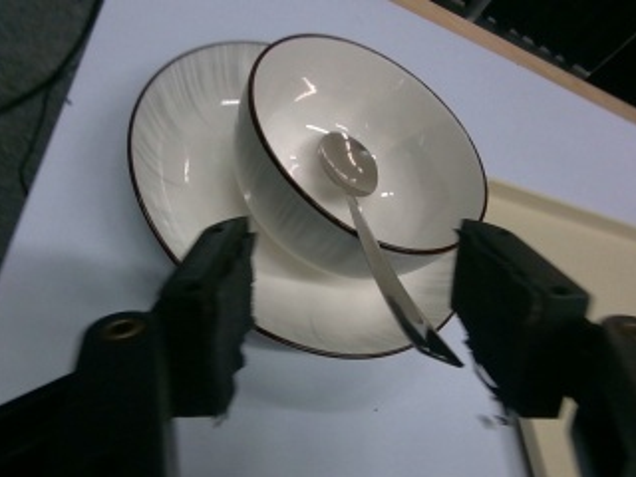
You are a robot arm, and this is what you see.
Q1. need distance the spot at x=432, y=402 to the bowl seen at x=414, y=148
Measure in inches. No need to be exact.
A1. About 5 inches.

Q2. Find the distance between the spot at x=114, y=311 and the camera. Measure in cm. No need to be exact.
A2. About 17 centimetres.

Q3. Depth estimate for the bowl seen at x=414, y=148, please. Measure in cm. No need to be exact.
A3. About 22 centimetres.

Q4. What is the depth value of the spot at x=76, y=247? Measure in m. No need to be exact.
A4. About 0.17 metres.

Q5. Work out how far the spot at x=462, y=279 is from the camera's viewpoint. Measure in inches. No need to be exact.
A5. About 4 inches.

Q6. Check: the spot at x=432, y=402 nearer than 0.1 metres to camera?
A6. Nope.

